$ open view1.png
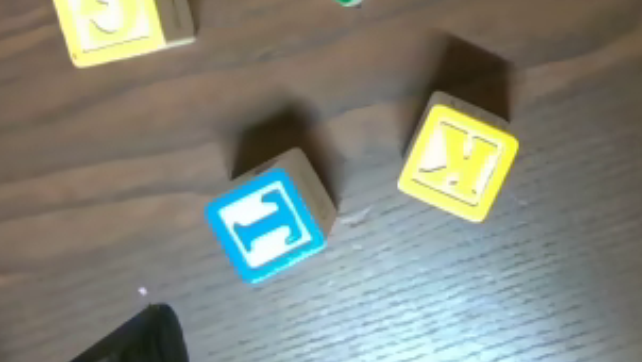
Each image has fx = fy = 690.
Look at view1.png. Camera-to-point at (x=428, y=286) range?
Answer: From the look of it, the point at (x=428, y=286) is 10.2 in from the camera.
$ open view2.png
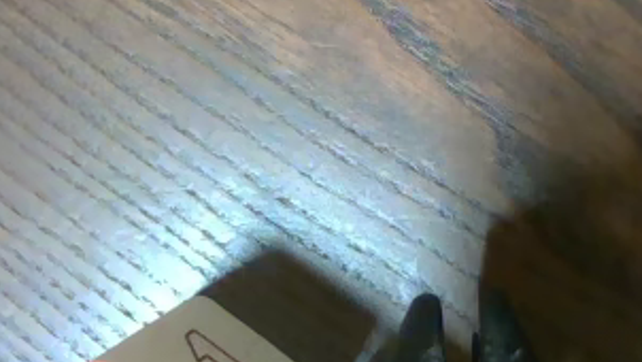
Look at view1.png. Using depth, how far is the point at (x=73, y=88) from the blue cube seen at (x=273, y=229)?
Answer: In the real scene, the point at (x=73, y=88) and the blue cube seen at (x=273, y=229) are separated by 3.7 in, point to point.
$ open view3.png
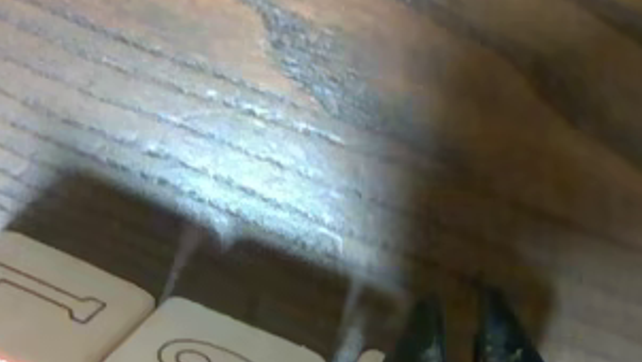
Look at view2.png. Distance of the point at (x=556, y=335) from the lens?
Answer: From the lens, the point at (x=556, y=335) is about 4.3 in away.
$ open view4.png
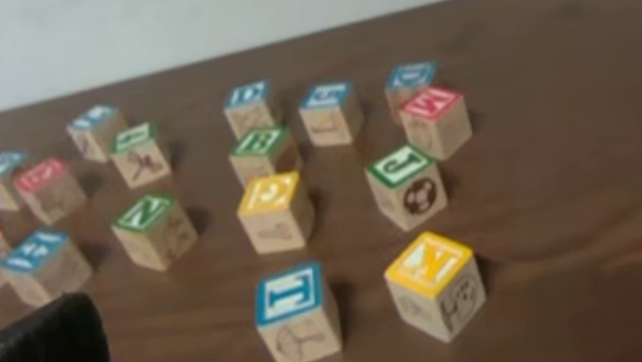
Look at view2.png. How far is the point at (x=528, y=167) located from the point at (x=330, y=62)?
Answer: The point at (x=528, y=167) and the point at (x=330, y=62) are 1.4 in apart.
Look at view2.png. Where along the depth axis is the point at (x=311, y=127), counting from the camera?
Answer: From the lens, the point at (x=311, y=127) is about 4.6 in away.
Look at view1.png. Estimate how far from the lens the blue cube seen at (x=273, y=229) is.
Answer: The camera is separated from the blue cube seen at (x=273, y=229) by 9.0 in.
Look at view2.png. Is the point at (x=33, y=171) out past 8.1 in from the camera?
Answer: No
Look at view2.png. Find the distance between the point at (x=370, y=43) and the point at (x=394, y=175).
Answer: Going straight from the point at (x=370, y=43) to the point at (x=394, y=175) covers 0.9 in.
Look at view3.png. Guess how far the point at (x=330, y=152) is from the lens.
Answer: The camera sees the point at (x=330, y=152) at a depth of 4.6 in.
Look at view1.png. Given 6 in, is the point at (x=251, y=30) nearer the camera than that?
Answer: No
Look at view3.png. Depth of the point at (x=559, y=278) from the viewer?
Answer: From where the picture was taken, the point at (x=559, y=278) is about 4.5 in away.
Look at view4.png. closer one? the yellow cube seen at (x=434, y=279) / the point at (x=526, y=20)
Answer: Of the point at (x=526, y=20) and the yellow cube seen at (x=434, y=279), the one nearer the lens is the yellow cube seen at (x=434, y=279).
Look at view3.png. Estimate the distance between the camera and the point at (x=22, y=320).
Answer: Measured from the camera, the point at (x=22, y=320) is 4.2 in away.
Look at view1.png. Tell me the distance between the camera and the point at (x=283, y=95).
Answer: The z-distance from the camera to the point at (x=283, y=95) is 9.8 in.
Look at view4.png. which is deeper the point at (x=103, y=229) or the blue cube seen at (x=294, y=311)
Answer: Of the point at (x=103, y=229) and the blue cube seen at (x=294, y=311), the more distant from the viewpoint is the point at (x=103, y=229).
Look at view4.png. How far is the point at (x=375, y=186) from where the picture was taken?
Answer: The point at (x=375, y=186) lies at roughly 15.0 in from the camera.
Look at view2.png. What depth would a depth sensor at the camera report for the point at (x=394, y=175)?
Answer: The range from the camera to the point at (x=394, y=175) is 4.5 in.
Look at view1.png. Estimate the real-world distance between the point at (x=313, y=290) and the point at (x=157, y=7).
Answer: Going straight from the point at (x=313, y=290) to the point at (x=157, y=7) covers 4.5 in.
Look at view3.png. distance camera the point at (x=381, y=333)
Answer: The point at (x=381, y=333) appears at a camera distance of 4.8 in.
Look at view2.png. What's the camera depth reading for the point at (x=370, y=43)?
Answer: The camera depth at the point at (x=370, y=43) is 4.4 in.
